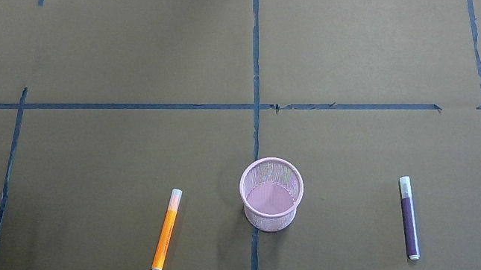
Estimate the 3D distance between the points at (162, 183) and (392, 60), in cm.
45.9
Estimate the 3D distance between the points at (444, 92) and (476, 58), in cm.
9.4
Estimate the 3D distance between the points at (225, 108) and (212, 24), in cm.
17.2
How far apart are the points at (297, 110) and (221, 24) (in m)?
0.223
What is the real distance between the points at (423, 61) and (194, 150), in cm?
43.7
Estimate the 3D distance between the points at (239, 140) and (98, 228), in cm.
26.7
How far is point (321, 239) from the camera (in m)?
0.818
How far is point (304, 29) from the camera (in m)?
0.956
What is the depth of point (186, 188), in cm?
85.0
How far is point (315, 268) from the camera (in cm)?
80.0
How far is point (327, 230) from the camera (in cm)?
82.2
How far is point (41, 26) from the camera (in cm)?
95.3
